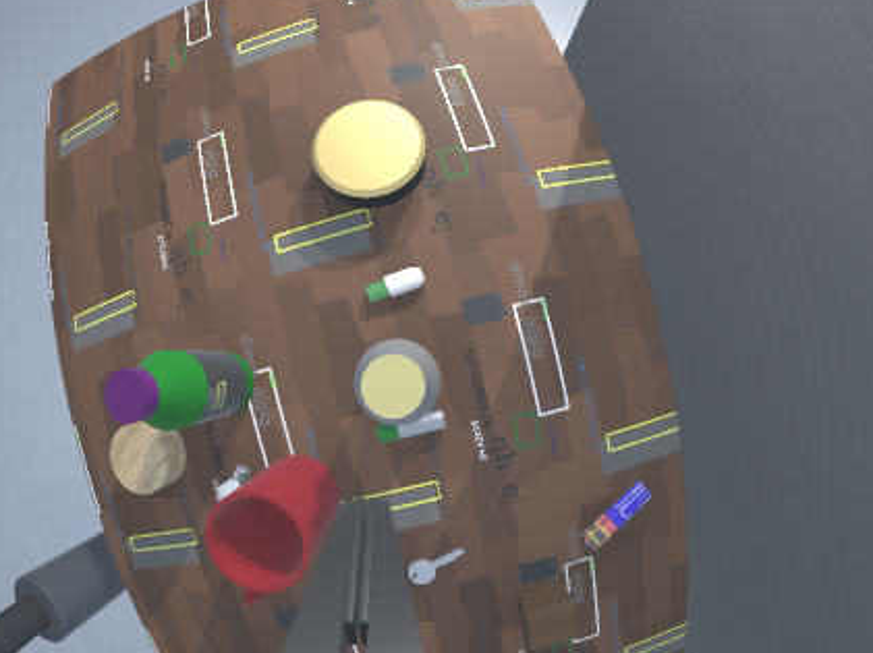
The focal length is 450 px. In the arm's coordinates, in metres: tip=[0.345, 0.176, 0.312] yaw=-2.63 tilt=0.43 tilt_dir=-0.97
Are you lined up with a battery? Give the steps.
Battery: pixel (413, 430)
Spot straight below the gripper: (400, 416)
Offset right in the picture ≈ 0.010 m
Offset up in the picture ≈ -0.008 m
Picture right, in the arm's axes = (cos(yaw), sin(yaw)) = (cos(-2.63), sin(-2.63)) = (-0.872, -0.490)
Picture up, in the arm's axes = (-sin(yaw), cos(yaw)) = (0.490, -0.872)
Move = offset right × picture right + offset up × picture up = 0.010 × (-0.872, -0.490) + (-0.008) × (0.490, -0.872) = (-0.013, 0.002) m
Goal = tip + move = (0.345, 0.176) + (-0.013, 0.002) = (0.332, 0.178) m
Length of the move = √((-0.013)² + 0.002²) = 0.013 m
Lined up (within 0.02 m)? 0.013 < 0.02, so yes
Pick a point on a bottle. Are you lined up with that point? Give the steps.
Bottle: pixel (397, 382)
Spot straight below the gripper: (400, 416)
Offset right in the picture ≈ 0.005 m
Offset up in the picture ≈ 0.032 m
Picture right, in the arm's axes = (cos(yaw), sin(yaw)) = (cos(-2.63), sin(-2.63)) = (-0.872, -0.490)
Picture up, in the arm's axes = (-sin(yaw), cos(yaw)) = (0.490, -0.872)
Move = offset right × picture right + offset up × picture up = 0.005 × (-0.872, -0.490) + 0.032 × (0.490, -0.872) = (0.011, -0.030) m
Goal = tip + move = (0.345, 0.176) + (0.011, -0.030) = (0.356, 0.146) m
Length of the move = √(0.011² + (-0.030)²) = 0.032 m
Lined up (within 0.02 m)? 0.032 ≥ 0.02, so no
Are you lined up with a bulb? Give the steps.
Bulb: pixel (237, 479)
Spot straight below the gripper: (400, 416)
Offset right in the picture ≈ -0.128 m
Offset up in the picture ≈ -0.048 m
Picture right, in the arm's axes = (cos(yaw), sin(yaw)) = (cos(-2.63), sin(-2.63)) = (-0.872, -0.490)
Picture up, in the arm's axes = (-sin(yaw), cos(yaw)) = (0.490, -0.872)
Move = offset right × picture right + offset up × picture up = -0.128 × (-0.872, -0.490) + (-0.048) × (0.490, -0.872) = (0.088, 0.105) m
Goal = tip + move = (0.345, 0.176) + (0.088, 0.105) = (0.433, 0.281) m
Length of the move = √(0.088² + 0.105²) = 0.137 m
Lined up (within 0.02 m)? 0.137 ≥ 0.02, so no
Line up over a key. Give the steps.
Key: pixel (428, 566)
Spot straight below the gripper: (400, 416)
Offset right in the picture ≈ 0.021 m
Offset up in the picture ≈ -0.123 m
Picture right, in the arm's axes = (cos(yaw), sin(yaw)) = (cos(-2.63), sin(-2.63)) = (-0.872, -0.490)
Picture up, in the arm's axes = (-sin(yaw), cos(yaw)) = (0.490, -0.872)
Move = offset right × picture right + offset up × picture up = 0.021 × (-0.872, -0.490) + (-0.123) × (0.490, -0.872) = (-0.079, 0.097) m
Goal = tip + move = (0.345, 0.176) + (-0.079, 0.097) = (0.266, 0.273) m
Length of the move = √((-0.079)² + 0.097²) = 0.125 m
Lined up before moving (within 0.02 m)? 0.125 ≥ 0.02, so no
